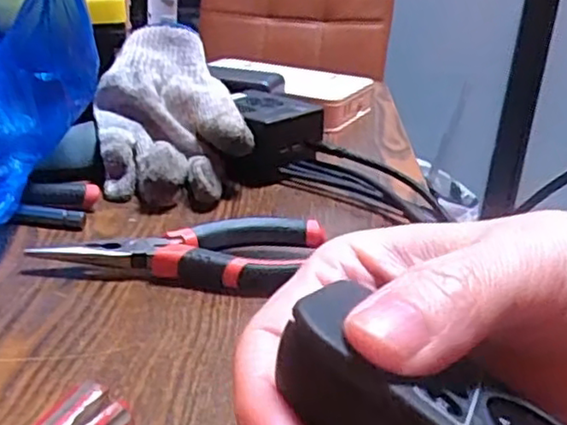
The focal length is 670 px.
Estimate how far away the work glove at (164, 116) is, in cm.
48.4
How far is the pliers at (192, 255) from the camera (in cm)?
36.1
